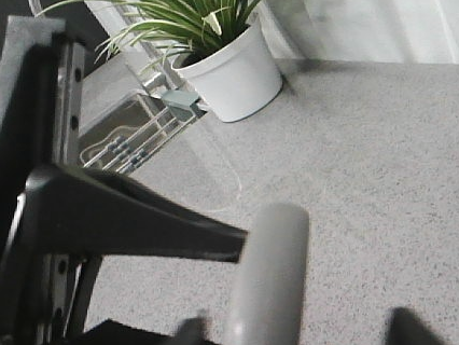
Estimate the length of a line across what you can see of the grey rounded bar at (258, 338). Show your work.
Real span ≈ 1.1 cm
Edge pixels: (225, 335), (299, 343)
Apparent span = √((299 - 225)² + (343 - 335)²) = 74 px
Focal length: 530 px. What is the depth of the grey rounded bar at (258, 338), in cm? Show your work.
Distance = focal length · real span / apparent span = 530 · 1.1 / 74 = 7.9 cm
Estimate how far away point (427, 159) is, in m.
0.621
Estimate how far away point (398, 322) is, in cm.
11.1
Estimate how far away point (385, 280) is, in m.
0.499
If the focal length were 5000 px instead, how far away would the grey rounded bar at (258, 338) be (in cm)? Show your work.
Distance = focal length · real span / apparent span = 5000 · 1.1 / 74 = 74.3 cm
